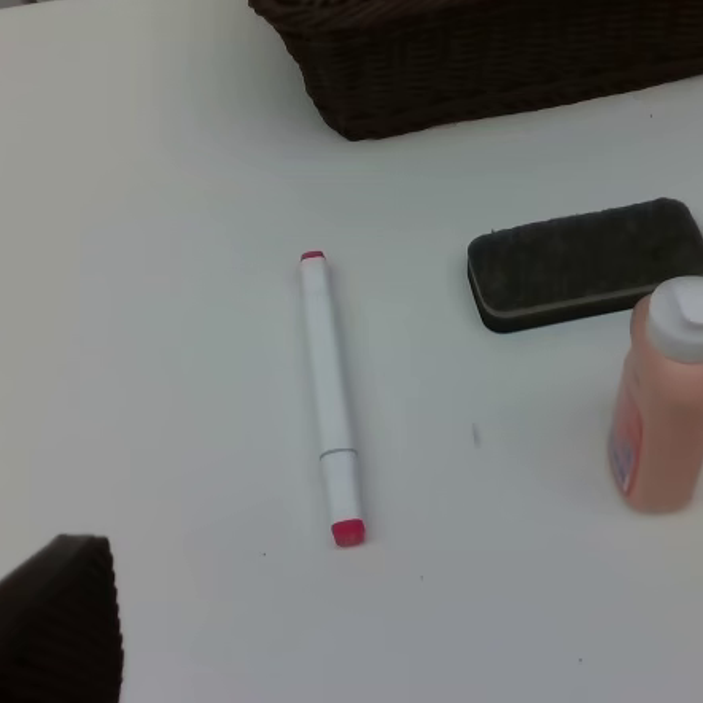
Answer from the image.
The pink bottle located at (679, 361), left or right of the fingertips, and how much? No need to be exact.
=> For the pink bottle located at (679, 361): 9 centimeters right.
